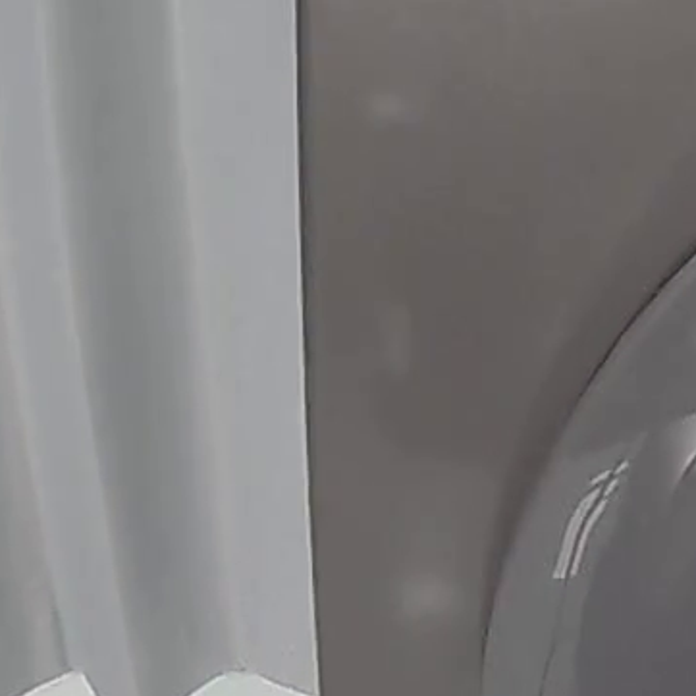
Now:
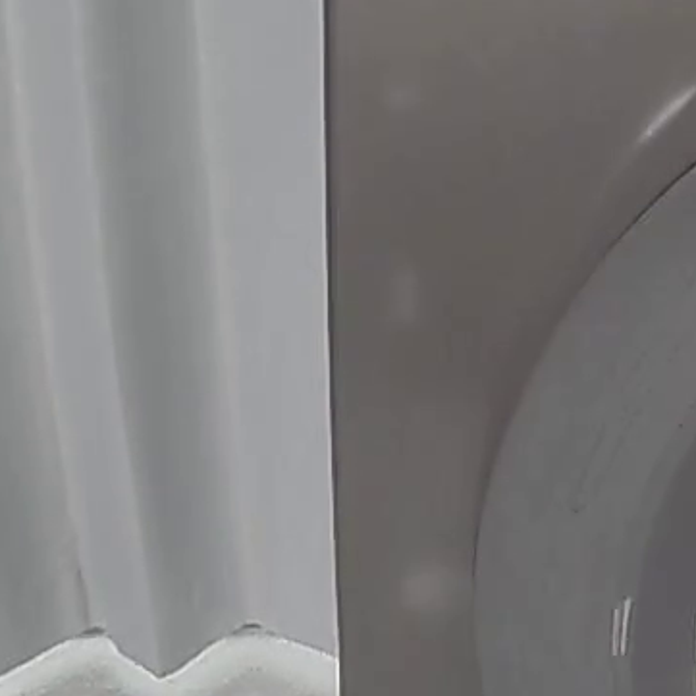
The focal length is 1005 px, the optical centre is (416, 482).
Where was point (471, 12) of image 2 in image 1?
[478, 0]
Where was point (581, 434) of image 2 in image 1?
[612, 518]
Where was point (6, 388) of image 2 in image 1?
out of view
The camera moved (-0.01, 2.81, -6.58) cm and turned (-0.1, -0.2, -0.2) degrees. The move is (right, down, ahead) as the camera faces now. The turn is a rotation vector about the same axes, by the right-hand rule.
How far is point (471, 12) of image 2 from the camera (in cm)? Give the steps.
Same point in image 1: (478, 0)
Lens distortion: too large to triangulate
Depth by eye ≈ 33.4 cm
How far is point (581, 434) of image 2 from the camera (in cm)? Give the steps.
Same point in image 1: (612, 518)
Lens distortion: small
Without the rotation = (612, 518) rotated by (0.1, 0.2, 0.2) degrees = (616, 517)
Parallax in y = 517 - 434 = 83 px
Pixels from centre = 517 - 482 = 35 px
Depth = (focal length · move down - pixels from centre · move ahead) / parallax = (1005 · 2.81 - 35 · (-6.58)) / 83 = (2824.05 - (-230.3)) / 83 = 3054.35 / 83 = 36.8 cm
